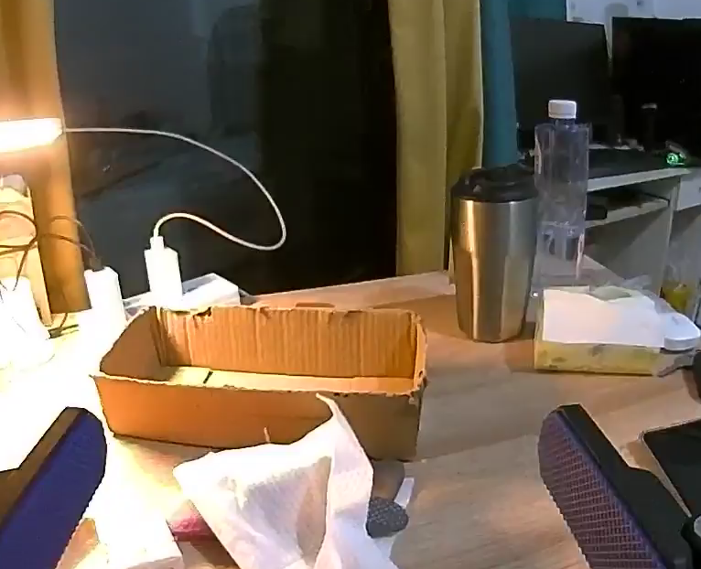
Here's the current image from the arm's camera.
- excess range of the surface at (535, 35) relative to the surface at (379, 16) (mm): 310
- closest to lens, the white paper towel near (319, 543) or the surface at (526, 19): white paper towel near (319, 543)
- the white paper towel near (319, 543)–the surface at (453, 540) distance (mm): 89
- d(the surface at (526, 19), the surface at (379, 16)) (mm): 547
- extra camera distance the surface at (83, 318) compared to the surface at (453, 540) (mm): 260
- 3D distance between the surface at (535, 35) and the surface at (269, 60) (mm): 813
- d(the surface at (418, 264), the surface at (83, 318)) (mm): 741
